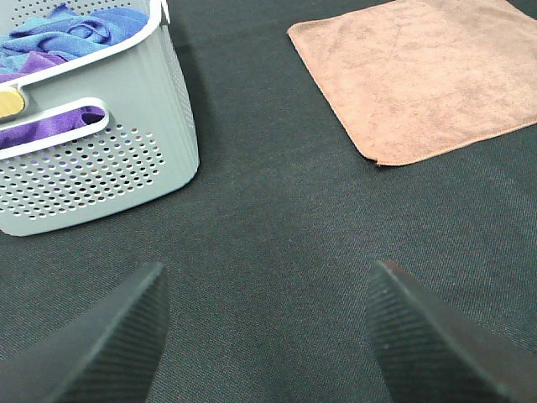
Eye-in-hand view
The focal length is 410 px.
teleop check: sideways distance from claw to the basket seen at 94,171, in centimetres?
left by 16.0
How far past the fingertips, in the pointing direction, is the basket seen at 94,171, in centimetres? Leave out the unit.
27.5
